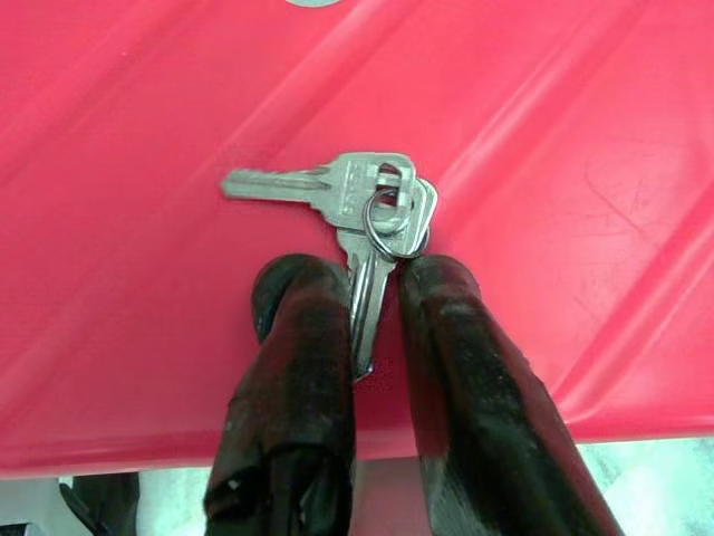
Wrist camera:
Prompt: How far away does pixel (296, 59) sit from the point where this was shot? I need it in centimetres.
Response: 11.6 cm

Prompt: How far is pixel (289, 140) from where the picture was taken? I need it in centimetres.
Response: 11.3 cm

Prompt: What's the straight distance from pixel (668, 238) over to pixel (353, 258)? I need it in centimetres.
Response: 8.0 cm

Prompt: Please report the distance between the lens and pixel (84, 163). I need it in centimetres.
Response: 11.2 cm

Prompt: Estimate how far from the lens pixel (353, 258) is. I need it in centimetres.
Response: 10.5 cm

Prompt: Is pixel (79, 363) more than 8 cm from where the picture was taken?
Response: yes

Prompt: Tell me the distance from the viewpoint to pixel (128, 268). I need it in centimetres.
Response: 10.5 cm

